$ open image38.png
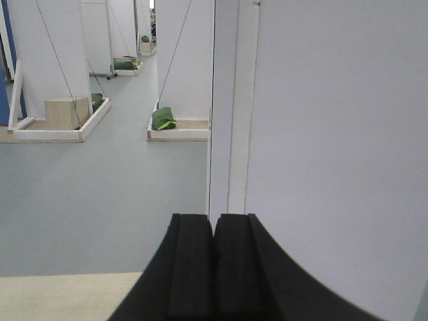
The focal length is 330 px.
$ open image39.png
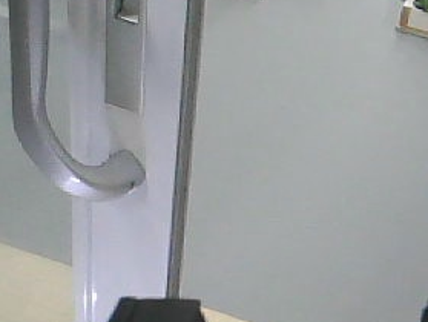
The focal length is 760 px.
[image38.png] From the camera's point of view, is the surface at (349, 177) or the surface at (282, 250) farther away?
The surface at (349, 177) is the farther one.
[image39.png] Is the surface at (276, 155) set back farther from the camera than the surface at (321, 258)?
Yes.
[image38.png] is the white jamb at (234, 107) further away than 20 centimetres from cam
Yes.
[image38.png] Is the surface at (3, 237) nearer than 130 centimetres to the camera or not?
No.
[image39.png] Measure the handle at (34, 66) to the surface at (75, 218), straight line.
They're about 16.1 centimetres apart.
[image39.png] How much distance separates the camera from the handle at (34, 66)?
Roughly 47.3 centimetres from the viewpoint.
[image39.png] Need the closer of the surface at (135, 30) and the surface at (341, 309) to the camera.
the surface at (135, 30)
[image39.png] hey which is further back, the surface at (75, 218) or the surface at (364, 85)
the surface at (364, 85)
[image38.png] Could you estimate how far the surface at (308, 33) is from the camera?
I'd estimate 48.4 centimetres.
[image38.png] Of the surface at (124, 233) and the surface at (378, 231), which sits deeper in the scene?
The surface at (124, 233) is farther.
